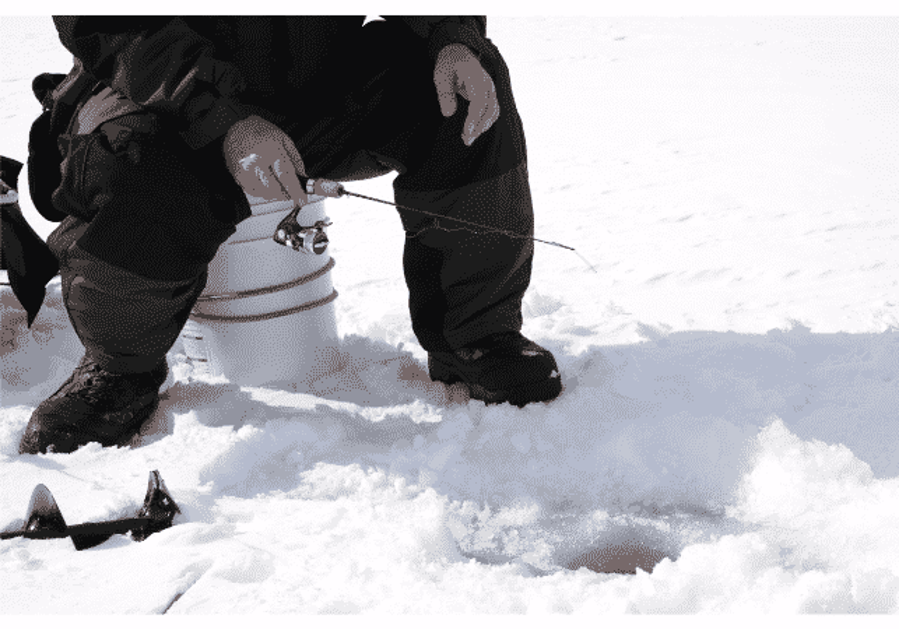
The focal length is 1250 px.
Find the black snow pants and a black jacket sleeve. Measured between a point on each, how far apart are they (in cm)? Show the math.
Black snow pants: at (337, 140), depth: about 227.2 cm
Black jacket sleeve: at (158, 69), depth: about 204.0 cm
Offset across the image: about 28.4 cm
Depth offset = 227.2 - 204.0 = 23.2 cm
Straight-line distance = sqrt(offset across the image^2 + depth offset^2) = sqrt(28.4^2 + 23.2^2) = 36.7 cm
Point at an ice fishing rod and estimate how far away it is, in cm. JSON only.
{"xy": [336, 192], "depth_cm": 208.5}
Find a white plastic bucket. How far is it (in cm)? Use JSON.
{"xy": [266, 306], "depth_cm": 244.0}
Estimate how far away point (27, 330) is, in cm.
267.6
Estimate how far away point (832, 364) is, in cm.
235.3
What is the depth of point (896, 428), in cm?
214.4
